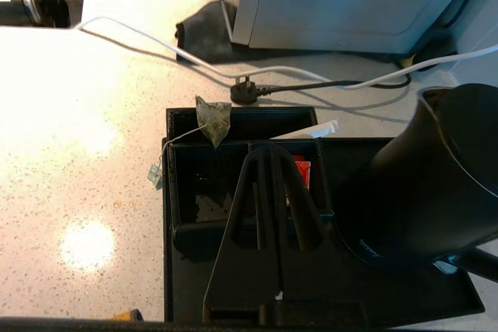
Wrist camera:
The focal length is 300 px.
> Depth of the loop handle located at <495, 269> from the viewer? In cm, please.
Around 30 cm.
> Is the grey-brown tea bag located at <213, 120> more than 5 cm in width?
No.
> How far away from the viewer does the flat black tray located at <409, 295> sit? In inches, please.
Around 13 in.
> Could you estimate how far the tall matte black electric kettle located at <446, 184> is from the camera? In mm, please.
Around 222 mm.
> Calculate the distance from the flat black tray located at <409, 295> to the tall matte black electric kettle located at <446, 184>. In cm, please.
Around 18 cm.
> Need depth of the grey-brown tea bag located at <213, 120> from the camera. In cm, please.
Around 27 cm.
